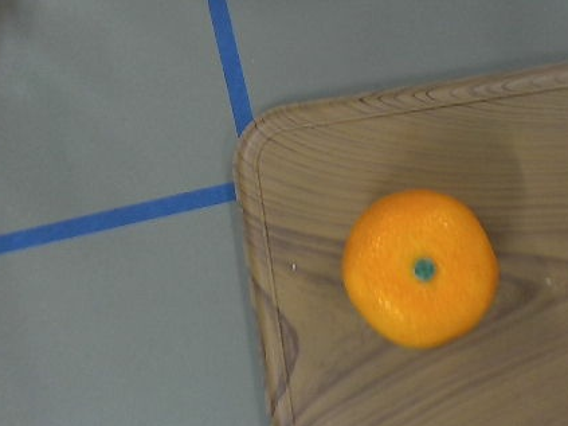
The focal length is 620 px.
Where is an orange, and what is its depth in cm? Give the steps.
Position in the image: (420, 269)
Edges: (383, 197), (453, 338)
Size in the image = √((453 − 383)² + (338 − 197)²) = 157 px
Actual size ≈ 7.0 cm
Distance = focal length × actual size ÷ size in the image = 620 × 7.0 ÷ 157 = 27.6 cm
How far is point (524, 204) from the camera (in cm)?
32.3
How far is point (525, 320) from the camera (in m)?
0.320
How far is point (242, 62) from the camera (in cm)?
33.9
